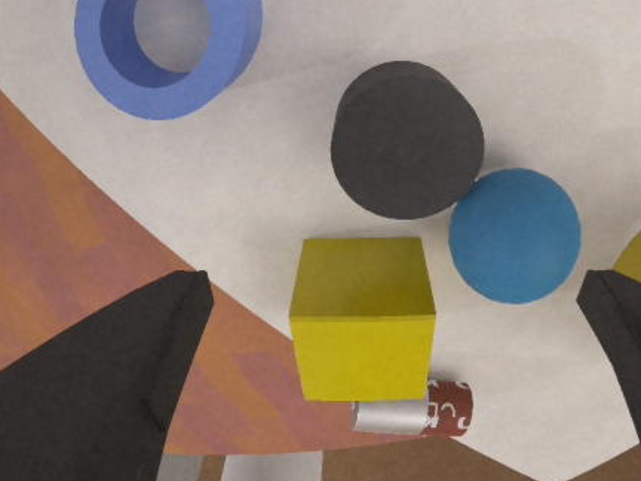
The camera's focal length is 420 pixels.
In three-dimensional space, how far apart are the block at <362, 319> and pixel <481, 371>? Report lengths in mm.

102 mm

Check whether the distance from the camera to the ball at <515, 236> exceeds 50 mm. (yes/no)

Yes.

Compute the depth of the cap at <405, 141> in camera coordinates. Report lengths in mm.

About 97 mm from the camera.

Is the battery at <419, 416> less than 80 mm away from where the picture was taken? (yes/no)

No.

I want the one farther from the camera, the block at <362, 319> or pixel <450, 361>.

Pixel <450, 361>, by depth.

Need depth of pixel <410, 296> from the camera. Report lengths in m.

It's 0.113 m away.

